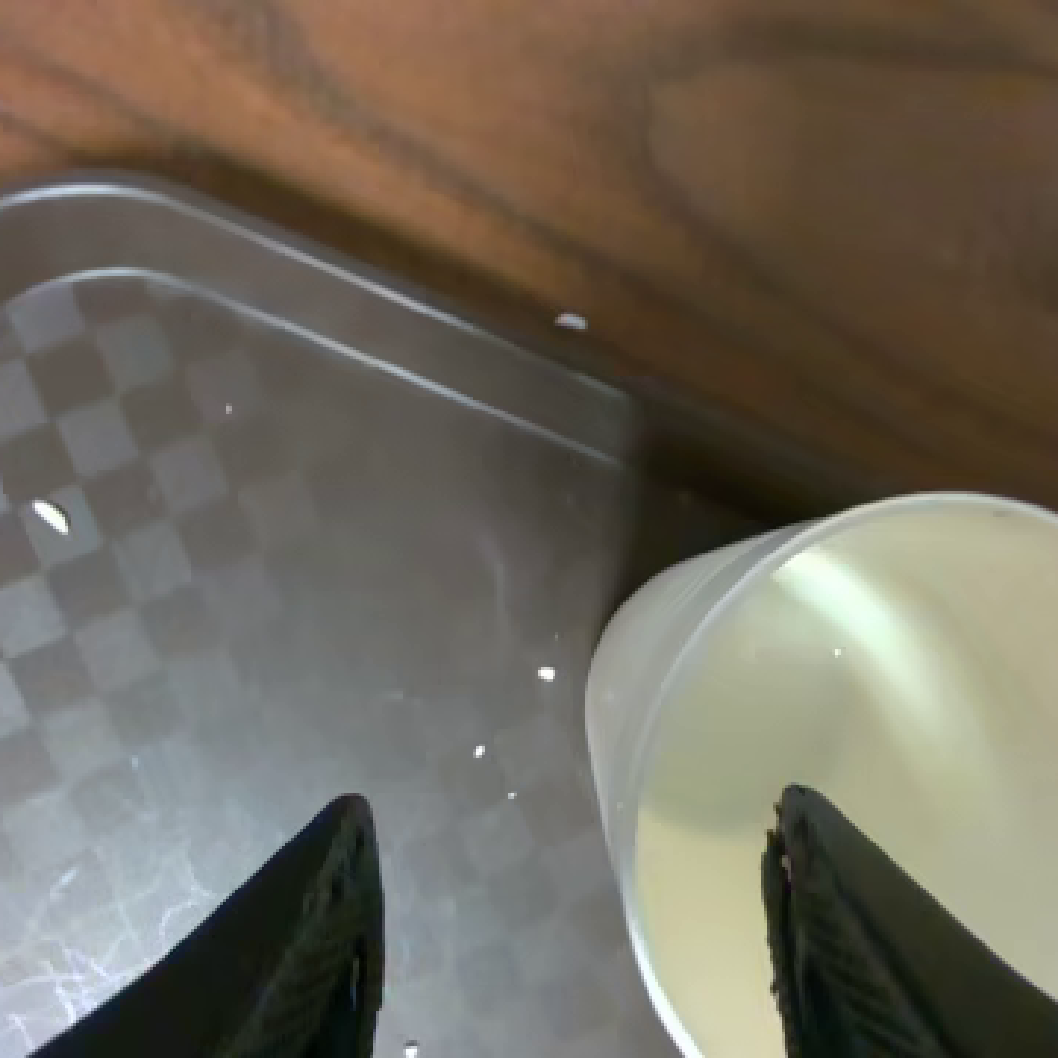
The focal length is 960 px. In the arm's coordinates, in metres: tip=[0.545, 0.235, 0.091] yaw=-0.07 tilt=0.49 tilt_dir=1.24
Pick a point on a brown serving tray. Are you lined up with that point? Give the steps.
Brown serving tray: pixel (1, 724)
Where the gripper would land: (493, 722)
Gap right in the image ≈ -0.091 m
Gap up in the image ≈ 0.001 m
Image right, in the arm's axes = (cos(yaw), sin(yaw)) = (cos(-0.07), sin(-0.07)) = (0.998, -0.070)
Image up, in the arm's axes = (-sin(yaw), cos(yaw)) = (0.070, 0.998)
Move = gap right × image right + gap up × image up = -0.091 × (0.998, -0.070) + 0.001 × (0.070, 0.998) = (-0.091, 0.007) m
Goal = tip + move = (0.545, 0.235) + (-0.091, 0.007) = (0.454, 0.242) m
Length of the move = √((-0.091)² + 0.007²) = 0.091 m
Lined up (within 0.02 m)? 0.091 ≥ 0.02, so no
